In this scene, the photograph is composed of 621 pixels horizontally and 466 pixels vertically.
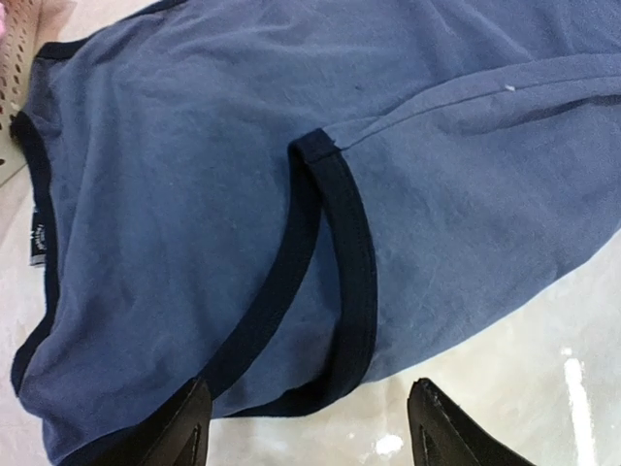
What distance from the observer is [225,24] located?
194mm

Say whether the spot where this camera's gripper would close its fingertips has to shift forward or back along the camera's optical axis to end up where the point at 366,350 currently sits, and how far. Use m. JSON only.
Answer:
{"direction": "forward", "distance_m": 0.044}

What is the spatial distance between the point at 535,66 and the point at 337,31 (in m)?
0.134

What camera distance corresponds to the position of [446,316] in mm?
146

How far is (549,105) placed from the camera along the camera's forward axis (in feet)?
0.532

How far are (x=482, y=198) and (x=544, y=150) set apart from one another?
6.1 cm

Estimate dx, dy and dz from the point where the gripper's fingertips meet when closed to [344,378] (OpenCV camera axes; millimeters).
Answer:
(16, 14, 43)

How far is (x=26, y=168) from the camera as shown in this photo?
7.12 inches

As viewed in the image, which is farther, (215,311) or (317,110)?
(317,110)

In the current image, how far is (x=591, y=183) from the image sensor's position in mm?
156

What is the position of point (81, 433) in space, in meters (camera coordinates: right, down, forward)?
(-0.127, 0.116, 0.130)

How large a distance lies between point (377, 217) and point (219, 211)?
3.05 inches

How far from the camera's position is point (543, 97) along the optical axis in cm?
16.0

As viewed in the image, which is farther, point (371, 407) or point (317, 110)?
point (317, 110)

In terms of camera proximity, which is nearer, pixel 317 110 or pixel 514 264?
pixel 514 264

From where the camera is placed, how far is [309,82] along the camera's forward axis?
0.178 meters

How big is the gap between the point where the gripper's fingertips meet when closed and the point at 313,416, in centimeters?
6.1

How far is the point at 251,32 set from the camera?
190mm

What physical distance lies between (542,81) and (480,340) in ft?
0.542

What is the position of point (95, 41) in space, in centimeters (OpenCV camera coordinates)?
(-15.1, -13.3, 17.6)

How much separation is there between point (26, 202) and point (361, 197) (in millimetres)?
227

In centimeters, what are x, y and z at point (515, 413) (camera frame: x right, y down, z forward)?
(11.1, 9.9, 13.3)

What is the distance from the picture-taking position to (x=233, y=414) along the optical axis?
140 millimetres

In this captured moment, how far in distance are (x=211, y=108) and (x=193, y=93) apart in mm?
19

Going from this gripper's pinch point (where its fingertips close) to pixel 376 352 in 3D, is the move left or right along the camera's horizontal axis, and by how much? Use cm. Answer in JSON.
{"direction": "right", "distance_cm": 3.1}
